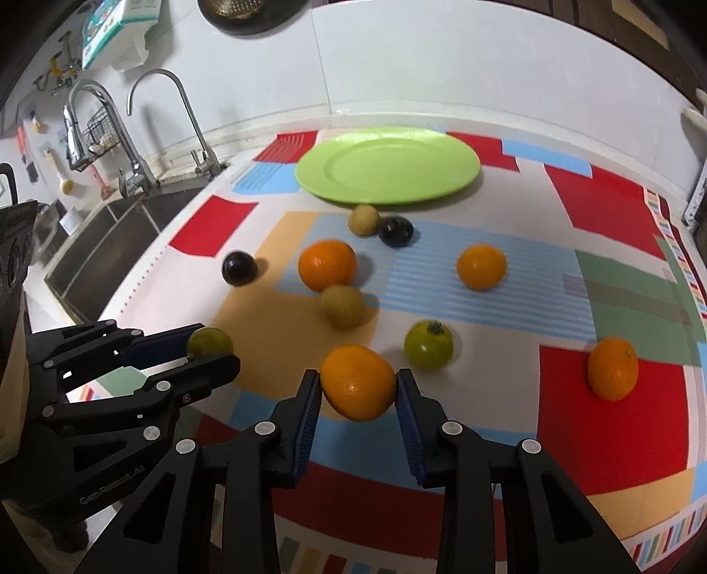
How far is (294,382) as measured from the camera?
158 mm

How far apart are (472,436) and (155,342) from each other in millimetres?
157

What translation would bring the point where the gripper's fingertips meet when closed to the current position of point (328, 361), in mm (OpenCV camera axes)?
(-13, -13, -18)

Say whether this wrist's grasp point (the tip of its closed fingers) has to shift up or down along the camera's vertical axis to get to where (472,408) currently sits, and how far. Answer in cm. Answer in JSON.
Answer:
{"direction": "down", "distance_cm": 2.2}

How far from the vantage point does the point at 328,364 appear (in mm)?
110

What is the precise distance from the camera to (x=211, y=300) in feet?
0.69

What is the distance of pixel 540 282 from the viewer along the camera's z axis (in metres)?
0.18

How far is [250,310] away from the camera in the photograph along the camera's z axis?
0.644 feet

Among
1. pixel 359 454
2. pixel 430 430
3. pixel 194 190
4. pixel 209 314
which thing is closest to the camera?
pixel 430 430

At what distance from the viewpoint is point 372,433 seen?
5.31 inches

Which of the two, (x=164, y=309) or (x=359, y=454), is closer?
(x=359, y=454)

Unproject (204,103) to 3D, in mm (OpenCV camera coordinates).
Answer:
(-313, -410, 376)

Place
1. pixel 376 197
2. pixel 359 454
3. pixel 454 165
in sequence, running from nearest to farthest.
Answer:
pixel 359 454, pixel 376 197, pixel 454 165

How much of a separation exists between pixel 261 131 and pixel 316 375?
0.49 metres

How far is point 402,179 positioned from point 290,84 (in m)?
0.29

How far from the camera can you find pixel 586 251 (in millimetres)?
188

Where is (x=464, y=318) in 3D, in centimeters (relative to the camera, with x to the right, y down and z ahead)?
(7.0, 1.0, 16.9)

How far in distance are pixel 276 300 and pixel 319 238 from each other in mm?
70

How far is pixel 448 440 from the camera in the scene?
0.07 metres

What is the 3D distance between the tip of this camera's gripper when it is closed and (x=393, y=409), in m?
0.03

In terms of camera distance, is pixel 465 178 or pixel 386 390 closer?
pixel 386 390

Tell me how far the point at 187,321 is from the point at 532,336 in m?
0.26

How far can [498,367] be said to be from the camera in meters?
0.15

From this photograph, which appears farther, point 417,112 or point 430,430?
point 417,112

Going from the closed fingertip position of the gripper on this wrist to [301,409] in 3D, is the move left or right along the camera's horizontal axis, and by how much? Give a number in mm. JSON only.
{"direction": "left", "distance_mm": 19}

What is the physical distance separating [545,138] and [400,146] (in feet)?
0.74

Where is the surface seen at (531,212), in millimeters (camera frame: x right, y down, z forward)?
(178, -93, 226)
